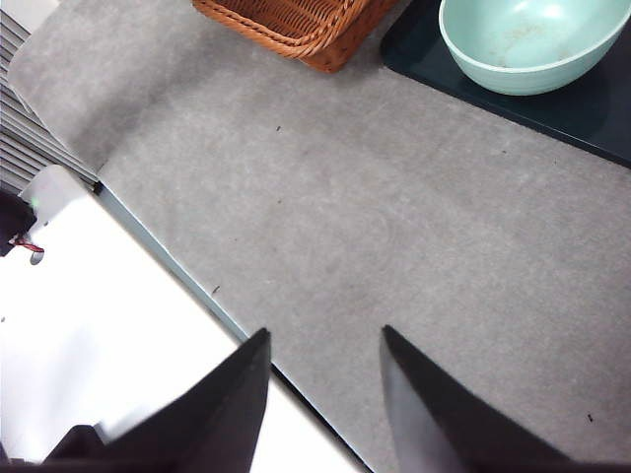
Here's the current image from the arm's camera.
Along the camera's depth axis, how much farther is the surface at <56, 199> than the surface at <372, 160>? 12.5cm
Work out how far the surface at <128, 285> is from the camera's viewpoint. 40.5cm
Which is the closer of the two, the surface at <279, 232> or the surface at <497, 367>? the surface at <497, 367>
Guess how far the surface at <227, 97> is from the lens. 45.3cm
